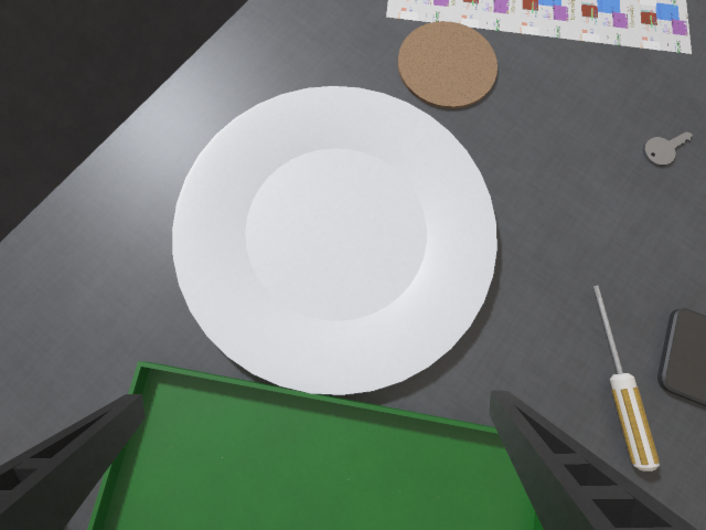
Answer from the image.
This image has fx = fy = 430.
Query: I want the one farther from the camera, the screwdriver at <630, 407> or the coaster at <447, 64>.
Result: the coaster
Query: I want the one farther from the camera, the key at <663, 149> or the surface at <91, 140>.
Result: the surface at <91, 140>
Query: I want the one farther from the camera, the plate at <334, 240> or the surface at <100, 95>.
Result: the surface at <100, 95>
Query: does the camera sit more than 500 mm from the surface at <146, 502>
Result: no
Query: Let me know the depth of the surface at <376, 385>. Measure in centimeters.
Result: 31.4 cm
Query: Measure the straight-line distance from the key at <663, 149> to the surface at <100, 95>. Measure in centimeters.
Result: 78.2 cm
